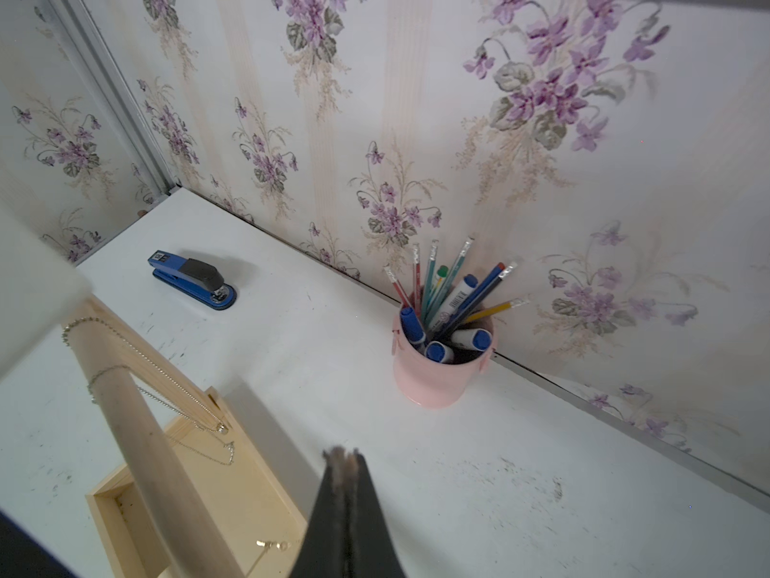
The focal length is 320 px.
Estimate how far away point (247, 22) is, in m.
0.35
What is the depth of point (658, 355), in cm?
32.3
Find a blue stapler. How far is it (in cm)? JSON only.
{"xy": [191, 275], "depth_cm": 46.4}
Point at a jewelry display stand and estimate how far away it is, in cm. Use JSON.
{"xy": [195, 512], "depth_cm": 13.6}
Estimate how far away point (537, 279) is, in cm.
34.6
